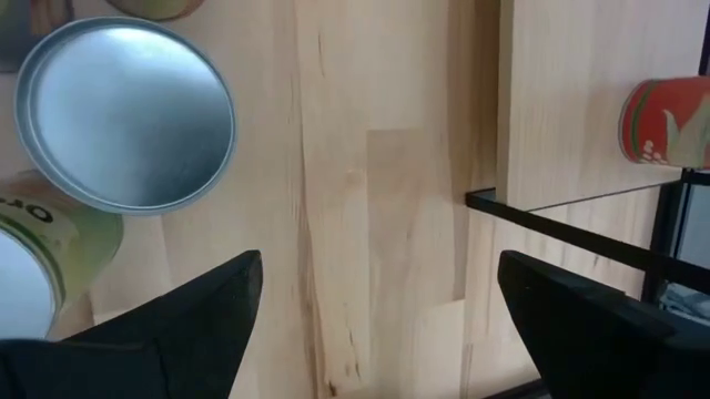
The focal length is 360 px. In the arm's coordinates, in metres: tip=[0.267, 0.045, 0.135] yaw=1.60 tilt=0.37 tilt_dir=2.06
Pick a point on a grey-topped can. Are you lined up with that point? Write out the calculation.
Grey-topped can: at (127, 118)
Going straight down, the gripper lands at: (296, 189)
Gap right in the image ≈ -0.077 m
Gap up in the image ≈ 0.044 m
Image right, in the arm's axes = (cos(yaw), sin(yaw)) = (cos(1.60), sin(1.60)) = (-0.029, 1.000)
Image up, in the arm's axes = (-sin(yaw), cos(yaw)) = (-1.000, -0.029)
Move = gap right · image right + gap up · image up = -0.077 · (-0.029, 1.000) + 0.044 · (-1.000, -0.029) = (-0.042, -0.078) m
New position = tip + move = (0.267, 0.045) + (-0.042, -0.078) = (0.225, -0.033) m
Length of the move = √((-0.042)² + (-0.078)²) = 0.089 m
Lined up (within 0.02 m)? 0.089 ≥ 0.02, so no
